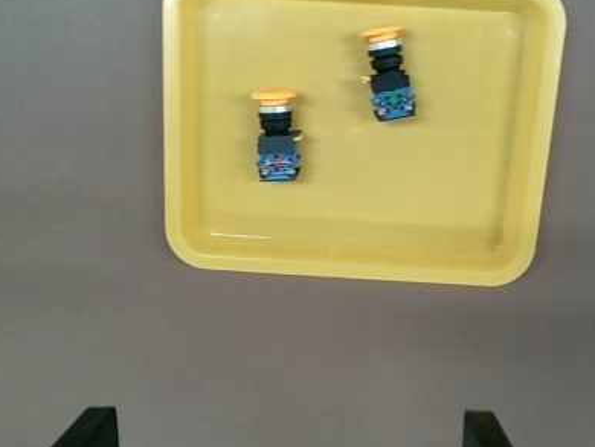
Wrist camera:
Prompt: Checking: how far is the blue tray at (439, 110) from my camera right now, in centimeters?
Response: I don't see the blue tray anywhere in the frame.

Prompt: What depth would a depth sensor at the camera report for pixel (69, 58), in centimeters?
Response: 54.0 cm

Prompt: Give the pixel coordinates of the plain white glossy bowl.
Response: I don't see a plain white glossy bowl.

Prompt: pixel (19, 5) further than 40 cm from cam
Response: yes

